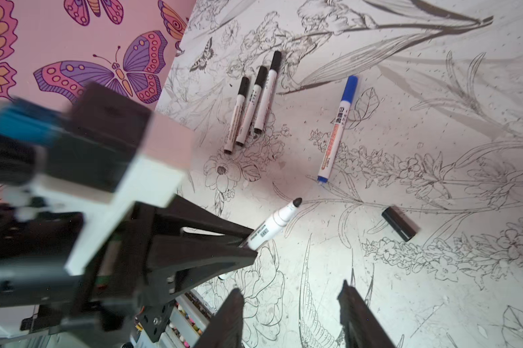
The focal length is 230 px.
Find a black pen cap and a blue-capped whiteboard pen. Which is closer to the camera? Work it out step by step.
Black pen cap: pixel (396, 221), depth ≈ 23.0 cm
Blue-capped whiteboard pen: pixel (351, 83), depth ≈ 29.1 cm
Comparison: 23.0 < 29.1
Answer: black pen cap
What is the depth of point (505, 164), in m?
0.205
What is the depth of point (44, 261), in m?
0.127
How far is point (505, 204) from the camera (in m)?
0.198
